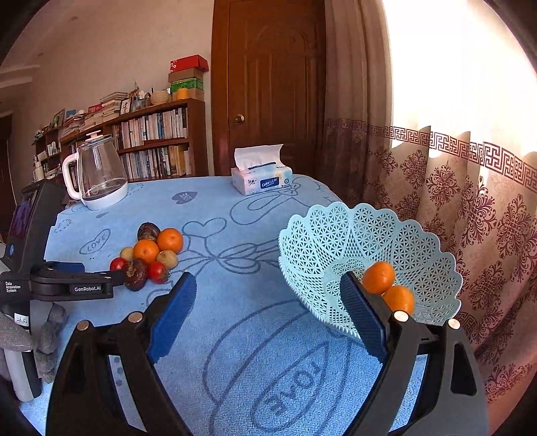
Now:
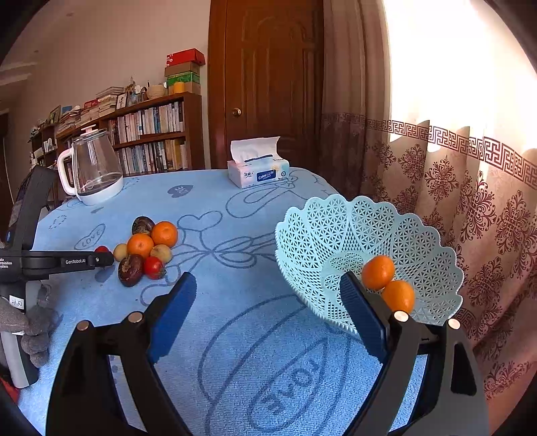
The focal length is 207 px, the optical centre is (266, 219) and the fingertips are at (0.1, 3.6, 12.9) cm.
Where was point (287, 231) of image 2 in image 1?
[290, 238]
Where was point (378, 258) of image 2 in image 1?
[378, 264]
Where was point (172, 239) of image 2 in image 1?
[178, 246]
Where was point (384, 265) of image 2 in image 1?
[384, 270]
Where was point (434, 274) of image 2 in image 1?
[434, 279]
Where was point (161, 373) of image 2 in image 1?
[166, 375]
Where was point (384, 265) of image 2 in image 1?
[384, 271]
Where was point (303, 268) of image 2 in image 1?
[306, 274]
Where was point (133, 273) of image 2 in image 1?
[138, 278]
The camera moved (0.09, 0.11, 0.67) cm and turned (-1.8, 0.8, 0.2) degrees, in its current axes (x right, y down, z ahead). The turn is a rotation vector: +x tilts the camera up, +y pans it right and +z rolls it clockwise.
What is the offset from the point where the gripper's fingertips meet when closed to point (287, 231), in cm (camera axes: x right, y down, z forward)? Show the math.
In image 1: (290, 238)
Lens distortion: small
With the camera's turn undone = (290, 238) rotated by (1.8, -0.8, -0.2) degrees = (287, 231)
Parallax in x = 287 - 287 = 0 px, too small to triangulate
Depth ≈ 22.3 cm
Right of the camera = (x - centre x) × depth / focal length = (287 - 266) × 22.3 / 207 = 2.3 cm
Down from the camera = (y - centre y) × depth / focal length = (231 - 219) × 22.3 / 207 = 1.3 cm
From the fingertips = (right, down, depth) - fingertips = (2.3, 1.3, 22.3) - (0.1, 3.6, 12.9) = (2.2, -2.3, 9.4) cm
Between the fingers? no
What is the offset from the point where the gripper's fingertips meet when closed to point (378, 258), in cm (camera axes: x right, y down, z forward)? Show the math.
In image 1: (378, 264)
Lens distortion: too large to triangulate
Depth ≈ 18.9 cm
Right of the camera ≈ 11.6 cm
Down from the camera ≈ 4.0 cm
From the fingertips = (right, down, depth) - fingertips = (11.6, 4.0, 18.9) - (0.1, 3.6, 12.9) = (11.5, 0.4, 6.0) cm
Between the fingers? no
